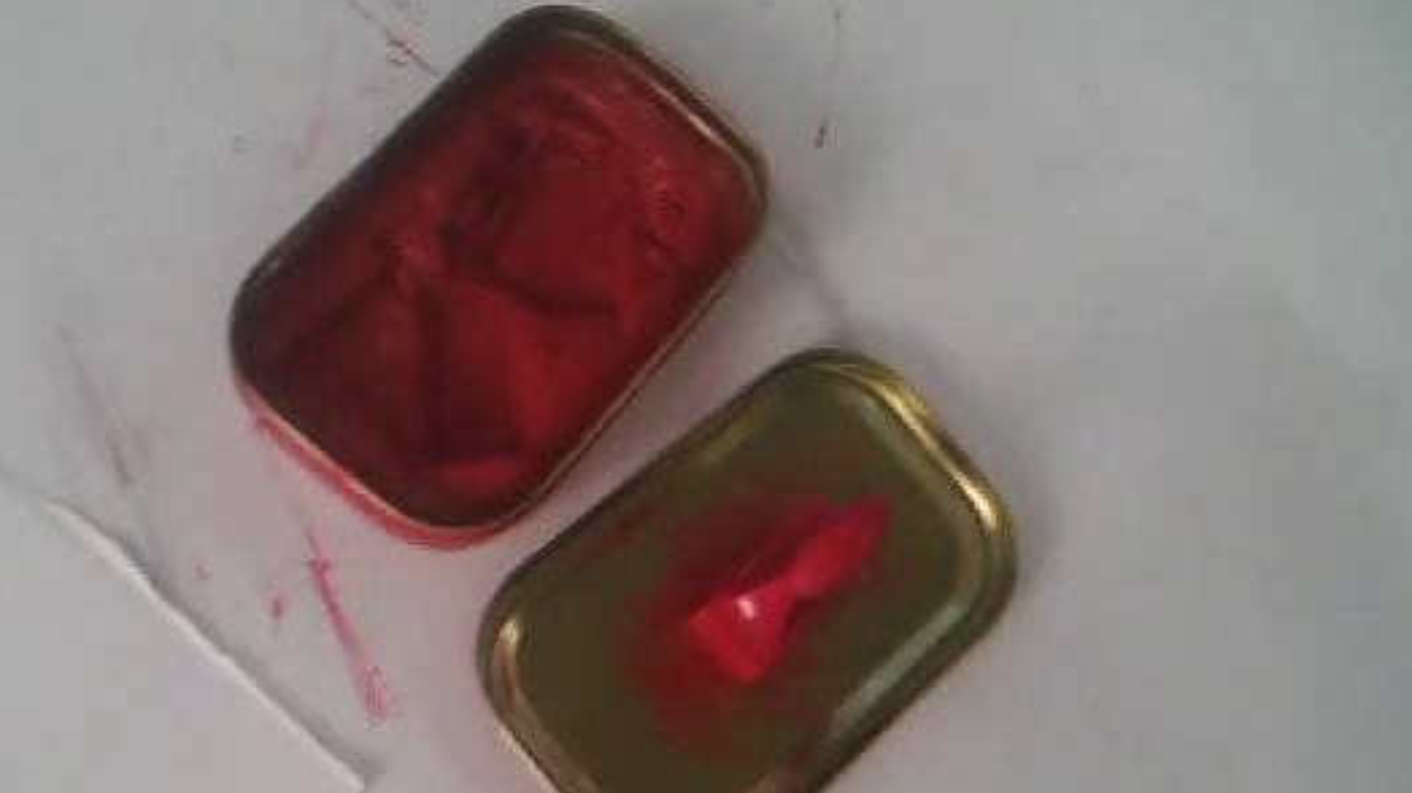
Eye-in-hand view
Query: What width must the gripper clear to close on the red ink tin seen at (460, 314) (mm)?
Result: ~81 mm
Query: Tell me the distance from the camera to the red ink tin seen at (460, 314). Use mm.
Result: ~316 mm
